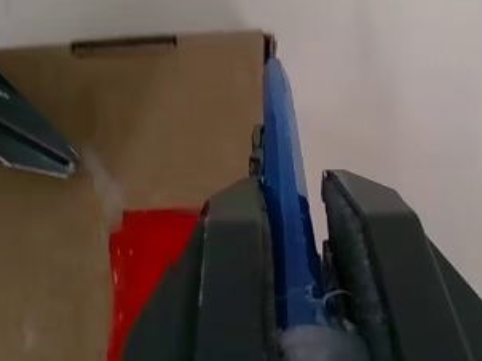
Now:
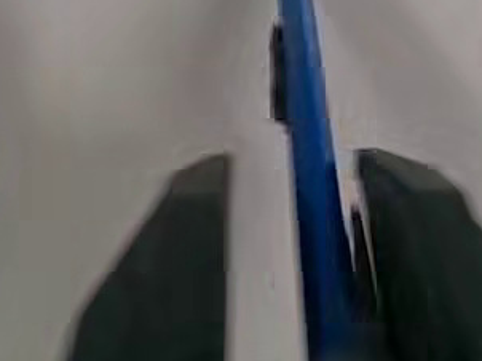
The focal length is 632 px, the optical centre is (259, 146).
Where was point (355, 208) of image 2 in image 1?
on the gripper
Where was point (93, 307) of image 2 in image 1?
on the gripper
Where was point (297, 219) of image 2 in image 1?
on the gripper
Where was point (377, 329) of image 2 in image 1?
on the gripper
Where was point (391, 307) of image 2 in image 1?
on the gripper
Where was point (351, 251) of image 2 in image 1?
on the gripper
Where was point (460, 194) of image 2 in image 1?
on the gripper
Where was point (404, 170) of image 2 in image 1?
on the gripper
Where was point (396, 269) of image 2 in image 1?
on the gripper
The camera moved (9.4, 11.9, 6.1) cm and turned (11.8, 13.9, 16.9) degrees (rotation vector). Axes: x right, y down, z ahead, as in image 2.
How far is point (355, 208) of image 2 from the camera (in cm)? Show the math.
Match in image 1: it moves with the camera, so can't triangulate
Estimated depth: about 8.7 cm
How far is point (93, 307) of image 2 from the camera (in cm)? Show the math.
Match in image 1: it moves with the camera, so can't triangulate
Estimated depth: about 6.5 cm
